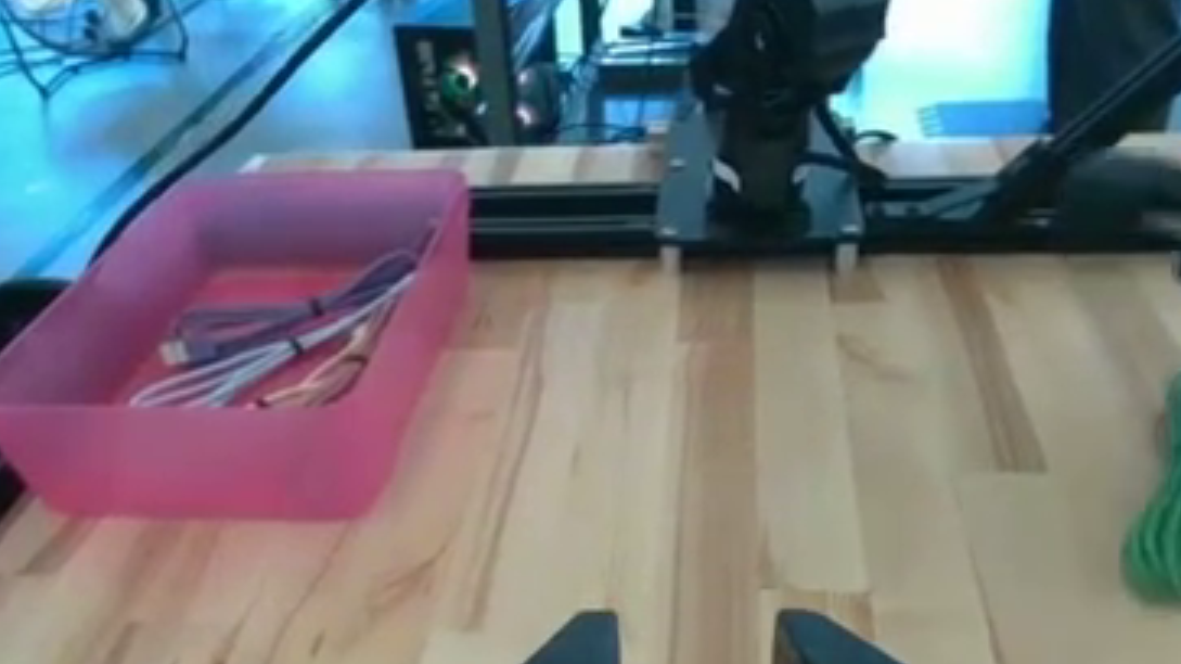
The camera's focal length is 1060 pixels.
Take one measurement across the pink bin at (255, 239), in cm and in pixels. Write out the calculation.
Actual span ≈ 21.4 cm
Edge pixels: (14, 345), (447, 345)
Span in the image = 447 - 14 = 433 px
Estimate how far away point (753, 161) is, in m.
0.631
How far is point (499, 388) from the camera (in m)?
0.566
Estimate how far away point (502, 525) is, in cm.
47.8
